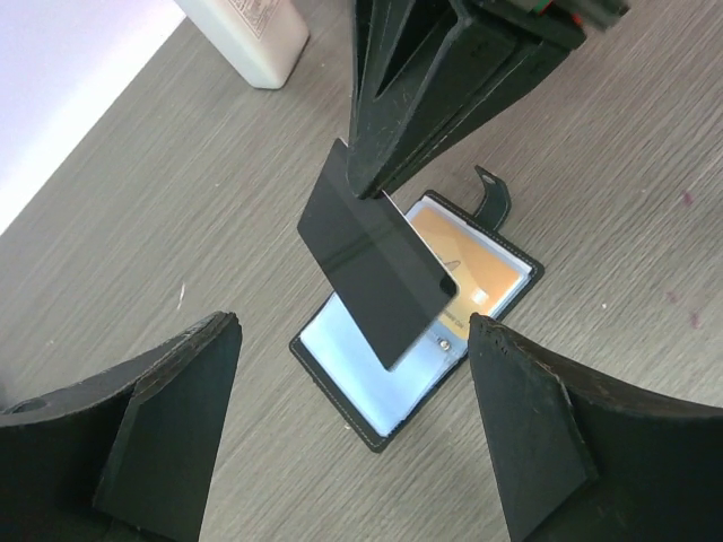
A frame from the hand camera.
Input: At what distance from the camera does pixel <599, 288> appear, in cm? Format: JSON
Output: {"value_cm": 25.8}
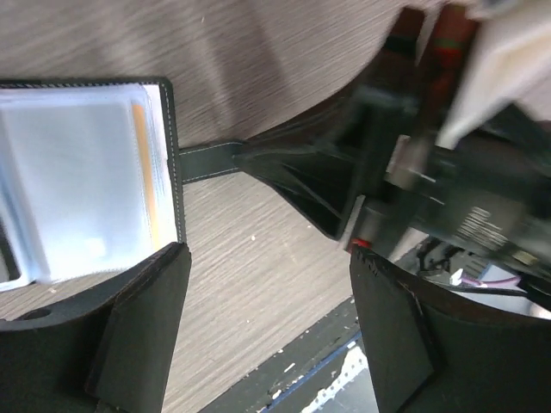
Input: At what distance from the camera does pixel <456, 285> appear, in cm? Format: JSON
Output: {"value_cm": 42.7}
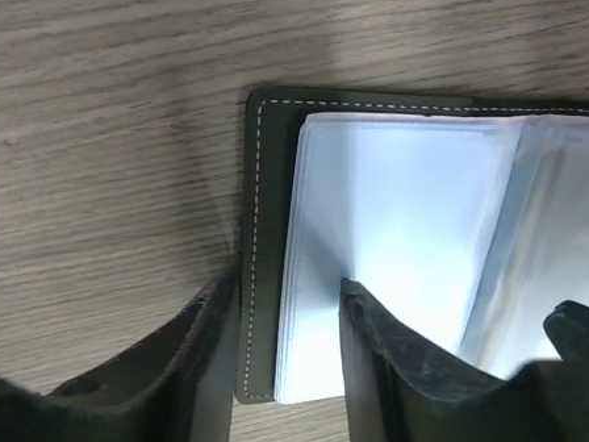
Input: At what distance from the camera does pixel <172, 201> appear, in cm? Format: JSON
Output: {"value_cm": 13.6}
